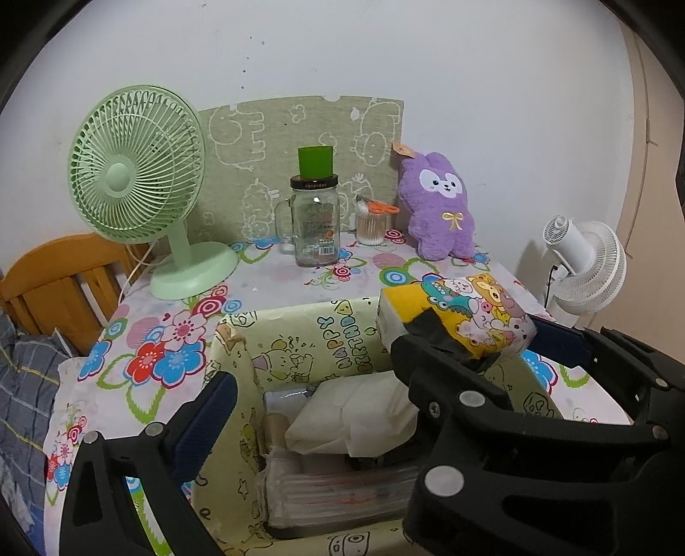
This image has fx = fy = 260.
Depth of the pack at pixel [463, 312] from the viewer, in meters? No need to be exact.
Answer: 0.11 meters
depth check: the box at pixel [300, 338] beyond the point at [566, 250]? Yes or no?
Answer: no
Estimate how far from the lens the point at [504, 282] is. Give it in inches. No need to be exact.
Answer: 16 inches
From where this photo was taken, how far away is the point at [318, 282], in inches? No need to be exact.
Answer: 15 inches
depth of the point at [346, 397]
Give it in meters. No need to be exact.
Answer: 0.16 meters
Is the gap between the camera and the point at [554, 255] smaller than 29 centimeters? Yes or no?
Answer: no
